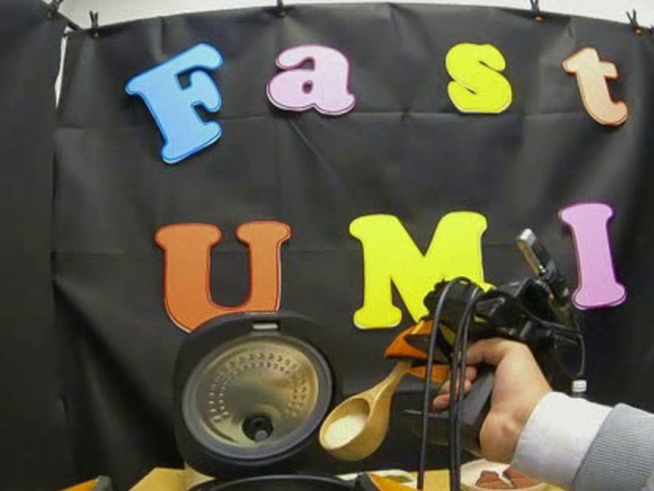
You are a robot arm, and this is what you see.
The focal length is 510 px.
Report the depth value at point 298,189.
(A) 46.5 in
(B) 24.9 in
A
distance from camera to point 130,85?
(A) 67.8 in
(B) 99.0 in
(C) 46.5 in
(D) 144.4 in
C
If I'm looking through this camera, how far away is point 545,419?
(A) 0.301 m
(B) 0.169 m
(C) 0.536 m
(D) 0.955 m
A
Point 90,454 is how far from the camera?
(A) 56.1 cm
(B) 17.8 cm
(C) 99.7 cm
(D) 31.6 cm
C
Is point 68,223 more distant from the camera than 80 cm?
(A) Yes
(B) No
A
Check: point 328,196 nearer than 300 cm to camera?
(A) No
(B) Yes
B
